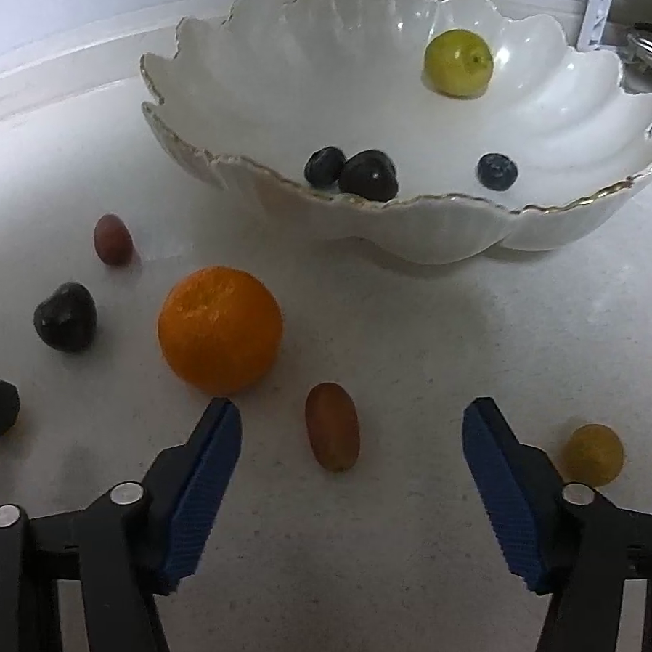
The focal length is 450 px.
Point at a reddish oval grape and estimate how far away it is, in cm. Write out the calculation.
Position in the image: (332, 426)
Endpoints: (305, 431), (360, 424)
Size in pixels = sqrt((360 - 305)^2 + (431 - 424)^2) = 55 px
Physical size ≈ 1.8 cm
Depth = focal length * physical size / size in pixels = 450 * 1.8 / 55 = 14.7 cm
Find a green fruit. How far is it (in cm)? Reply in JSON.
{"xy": [458, 63], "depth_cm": 26.4}
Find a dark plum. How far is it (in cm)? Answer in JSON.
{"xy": [369, 176], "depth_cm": 19.5}
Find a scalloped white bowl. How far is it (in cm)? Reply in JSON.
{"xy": [578, 221], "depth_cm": 14.2}
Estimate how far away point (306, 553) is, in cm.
12.2
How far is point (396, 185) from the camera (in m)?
0.20
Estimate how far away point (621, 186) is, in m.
0.13
